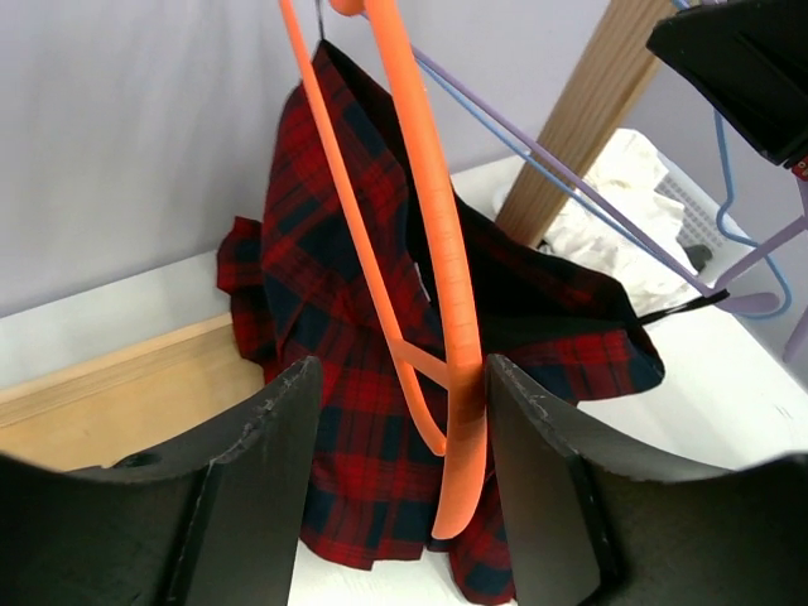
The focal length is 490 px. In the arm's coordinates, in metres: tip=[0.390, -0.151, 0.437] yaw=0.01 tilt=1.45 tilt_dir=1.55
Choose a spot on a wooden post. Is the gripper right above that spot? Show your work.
Wooden post: pixel (615, 68)
Going straight down, the gripper lands at: (331, 542)
Error right in the image ~ 0.148 m
Error up in the image ~ 0.240 m
Image right, in the arm's axes = (cos(yaw), sin(yaw)) = (cos(0.01), sin(0.01)) = (1.000, 0.010)
Image up, in the arm's axes = (-sin(yaw), cos(yaw)) = (-0.010, 1.000)
Move = error right * image right + error up * image up = 0.148 * (1.000, 0.010) + 0.240 * (-0.010, 1.000) = (0.146, 0.241) m
Goal = tip + move = (0.390, -0.151) + (0.146, 0.241) = (0.536, 0.090) m
Distance to move = sqrt(0.146**2 + 0.241**2) = 0.282 m
Lined up (within 0.02 m)? 0.282 >= 0.02, so no
